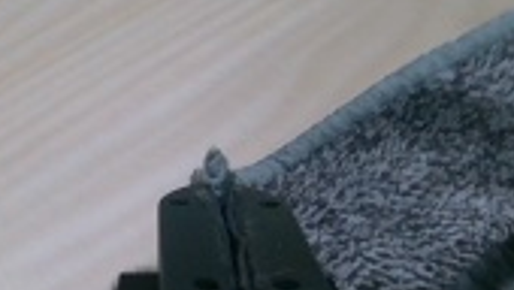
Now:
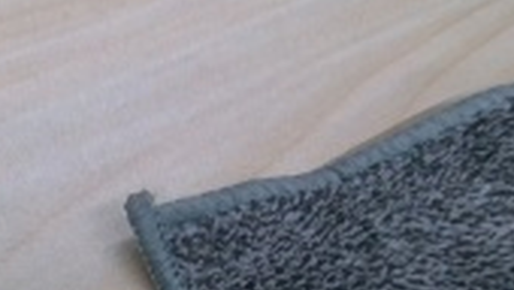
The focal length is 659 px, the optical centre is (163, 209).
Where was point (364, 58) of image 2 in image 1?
out of view
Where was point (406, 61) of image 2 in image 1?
out of view
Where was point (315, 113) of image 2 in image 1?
out of view
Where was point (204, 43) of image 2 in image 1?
out of view
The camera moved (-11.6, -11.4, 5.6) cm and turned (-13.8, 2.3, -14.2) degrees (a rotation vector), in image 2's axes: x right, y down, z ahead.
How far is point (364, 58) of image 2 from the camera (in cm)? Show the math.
In image 1: out of view, so can't triangulate
Depth by eye ~ 16.1 cm
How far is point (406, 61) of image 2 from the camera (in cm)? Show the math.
In image 1: out of view, so can't triangulate
Depth by eye ~ 16.3 cm
